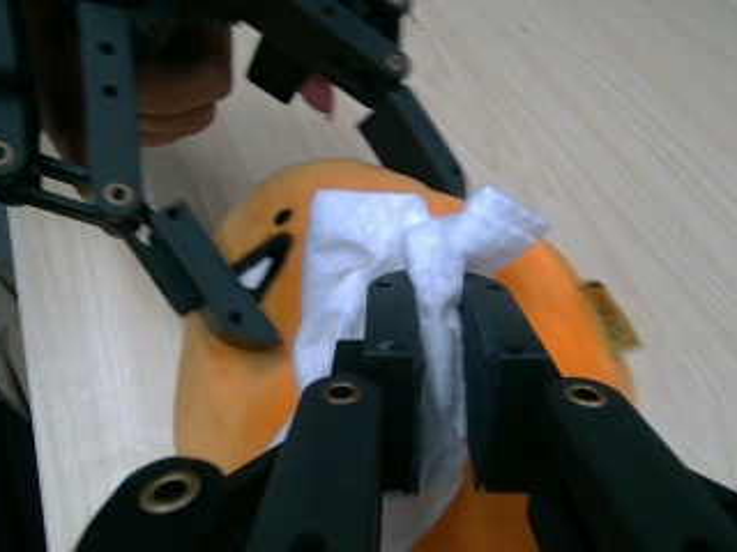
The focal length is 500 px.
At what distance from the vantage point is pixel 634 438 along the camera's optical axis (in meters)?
0.057

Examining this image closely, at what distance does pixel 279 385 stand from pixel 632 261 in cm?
21.9

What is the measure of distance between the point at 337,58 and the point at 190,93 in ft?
0.169

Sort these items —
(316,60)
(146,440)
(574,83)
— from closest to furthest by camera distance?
(316,60) < (146,440) < (574,83)

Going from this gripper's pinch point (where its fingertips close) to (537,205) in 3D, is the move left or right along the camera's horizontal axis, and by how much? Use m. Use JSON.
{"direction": "right", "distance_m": 0.079}

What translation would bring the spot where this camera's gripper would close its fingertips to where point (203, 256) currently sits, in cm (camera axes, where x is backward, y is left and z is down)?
(-0.2, 5.0, -1.1)

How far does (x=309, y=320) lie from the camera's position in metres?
0.101

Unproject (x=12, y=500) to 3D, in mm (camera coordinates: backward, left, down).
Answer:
(-242, 169, 107)

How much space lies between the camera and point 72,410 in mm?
181

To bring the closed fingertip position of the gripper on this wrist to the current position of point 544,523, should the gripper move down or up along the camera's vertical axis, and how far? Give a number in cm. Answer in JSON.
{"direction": "down", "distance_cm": 2.6}

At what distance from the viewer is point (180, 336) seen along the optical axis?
0.201m

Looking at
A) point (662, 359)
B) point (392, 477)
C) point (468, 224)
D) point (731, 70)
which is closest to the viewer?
point (392, 477)

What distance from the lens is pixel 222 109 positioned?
280 millimetres

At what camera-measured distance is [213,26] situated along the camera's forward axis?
0.160 m

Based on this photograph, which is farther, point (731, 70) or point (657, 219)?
point (731, 70)

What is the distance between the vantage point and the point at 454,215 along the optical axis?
0.109 metres

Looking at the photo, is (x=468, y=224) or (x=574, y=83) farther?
(x=574, y=83)

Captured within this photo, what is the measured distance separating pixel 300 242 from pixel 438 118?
0.679 ft

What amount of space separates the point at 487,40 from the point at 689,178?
0.545 feet

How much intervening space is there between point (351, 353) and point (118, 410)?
0.141 metres

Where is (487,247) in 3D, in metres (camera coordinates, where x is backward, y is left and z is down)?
(-0.103, -0.025, -0.006)

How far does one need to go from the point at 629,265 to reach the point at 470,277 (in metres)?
0.189

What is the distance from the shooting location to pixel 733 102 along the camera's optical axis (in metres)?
0.350

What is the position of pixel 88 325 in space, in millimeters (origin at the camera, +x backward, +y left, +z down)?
(-200, 110, 20)

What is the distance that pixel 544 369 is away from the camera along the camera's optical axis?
0.233ft

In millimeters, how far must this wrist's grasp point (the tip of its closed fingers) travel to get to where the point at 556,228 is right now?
173

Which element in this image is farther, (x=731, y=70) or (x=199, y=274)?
(x=731, y=70)
